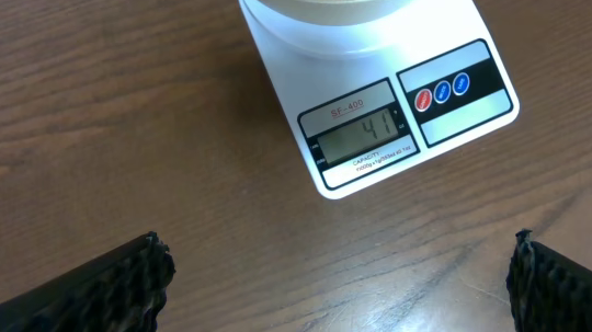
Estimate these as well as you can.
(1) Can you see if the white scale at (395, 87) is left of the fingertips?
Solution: No.
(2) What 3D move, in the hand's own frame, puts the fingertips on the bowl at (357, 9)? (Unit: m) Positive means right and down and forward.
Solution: [0.008, -0.051, 0.112]
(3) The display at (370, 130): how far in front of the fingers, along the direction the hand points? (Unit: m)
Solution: 0.147
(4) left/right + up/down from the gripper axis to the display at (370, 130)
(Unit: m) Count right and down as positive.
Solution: [0.019, 0.031]
